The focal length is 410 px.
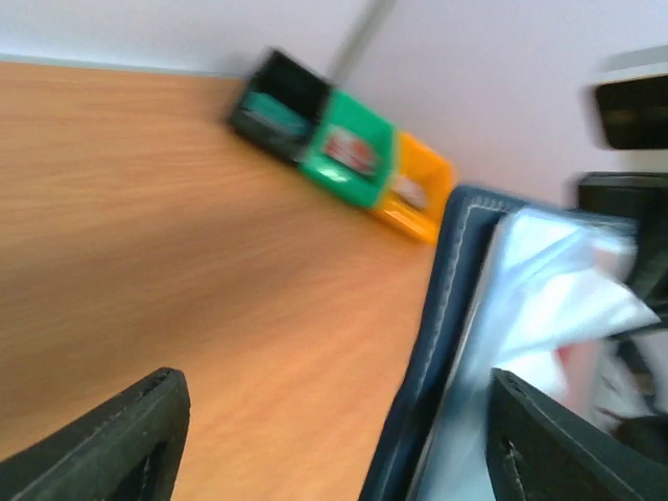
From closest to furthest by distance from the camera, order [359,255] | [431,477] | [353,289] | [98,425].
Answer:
[98,425] → [431,477] → [353,289] → [359,255]

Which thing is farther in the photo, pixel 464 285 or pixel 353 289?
pixel 353 289

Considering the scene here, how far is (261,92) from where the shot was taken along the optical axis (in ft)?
2.127

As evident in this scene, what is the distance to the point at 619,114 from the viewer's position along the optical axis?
19.1 cm

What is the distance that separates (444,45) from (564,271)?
72.4 centimetres

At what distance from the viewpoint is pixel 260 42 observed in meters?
0.686

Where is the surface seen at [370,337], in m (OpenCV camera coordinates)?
(0.045, 0.104, 0.470)

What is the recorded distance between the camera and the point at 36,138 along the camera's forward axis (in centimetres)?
39.8

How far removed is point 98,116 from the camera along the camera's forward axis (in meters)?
0.460

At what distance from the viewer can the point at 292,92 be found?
0.656 m

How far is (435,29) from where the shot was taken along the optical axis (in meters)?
0.726

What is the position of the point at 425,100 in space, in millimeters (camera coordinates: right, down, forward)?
(178, -276, 767)

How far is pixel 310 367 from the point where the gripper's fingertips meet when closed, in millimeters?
319

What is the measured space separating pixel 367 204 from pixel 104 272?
35.7cm

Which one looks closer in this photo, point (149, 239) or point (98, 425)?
point (98, 425)

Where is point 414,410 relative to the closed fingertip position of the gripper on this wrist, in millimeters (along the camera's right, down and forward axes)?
(19, 5, 1)

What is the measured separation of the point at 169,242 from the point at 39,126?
0.178 metres

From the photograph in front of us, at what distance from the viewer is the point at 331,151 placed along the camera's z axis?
24.31 inches

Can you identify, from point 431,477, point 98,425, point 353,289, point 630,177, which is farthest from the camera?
point 353,289

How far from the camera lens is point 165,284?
1.231ft

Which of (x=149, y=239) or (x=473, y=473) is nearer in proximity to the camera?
(x=473, y=473)

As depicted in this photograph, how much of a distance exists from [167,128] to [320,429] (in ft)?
1.294

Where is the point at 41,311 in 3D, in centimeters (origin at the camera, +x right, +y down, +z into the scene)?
(-21.9, 4.9, 30.6)

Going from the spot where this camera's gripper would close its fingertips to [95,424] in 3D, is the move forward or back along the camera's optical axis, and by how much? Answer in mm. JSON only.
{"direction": "back", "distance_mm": 29}

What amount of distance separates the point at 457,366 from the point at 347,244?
0.459 m

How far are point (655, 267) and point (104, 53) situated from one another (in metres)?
0.619

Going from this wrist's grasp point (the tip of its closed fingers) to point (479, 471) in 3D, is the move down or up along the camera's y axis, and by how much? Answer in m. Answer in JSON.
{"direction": "down", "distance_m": 0.021}
